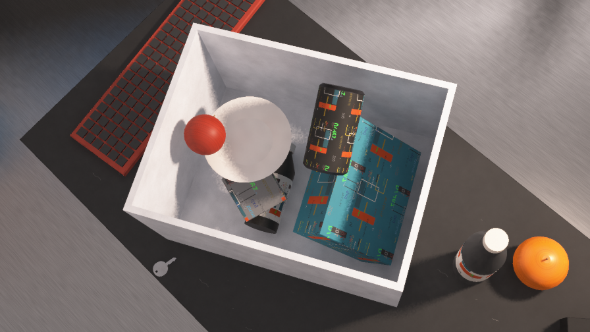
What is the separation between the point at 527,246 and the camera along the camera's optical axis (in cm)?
104.2

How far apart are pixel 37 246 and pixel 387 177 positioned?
4.523 feet

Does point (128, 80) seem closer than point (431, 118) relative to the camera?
No

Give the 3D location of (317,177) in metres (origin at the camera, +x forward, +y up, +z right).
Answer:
(1.050, -0.018, 0.034)

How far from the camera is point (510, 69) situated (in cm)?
207.3

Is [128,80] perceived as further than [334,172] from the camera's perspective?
Yes

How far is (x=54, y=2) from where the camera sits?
7.590 feet

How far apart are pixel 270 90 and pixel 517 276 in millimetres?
504

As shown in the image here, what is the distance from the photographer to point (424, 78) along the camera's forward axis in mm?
970

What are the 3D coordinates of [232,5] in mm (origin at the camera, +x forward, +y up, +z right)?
(1268, 296, -116)

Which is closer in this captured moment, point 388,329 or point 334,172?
point 334,172

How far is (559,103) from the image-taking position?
6.650 feet

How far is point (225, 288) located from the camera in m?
1.136

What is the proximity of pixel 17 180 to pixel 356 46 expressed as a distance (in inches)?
44.75

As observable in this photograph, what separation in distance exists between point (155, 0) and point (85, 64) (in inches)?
12.11

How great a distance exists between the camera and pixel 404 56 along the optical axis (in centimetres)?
212.2

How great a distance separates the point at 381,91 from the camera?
104.2 centimetres
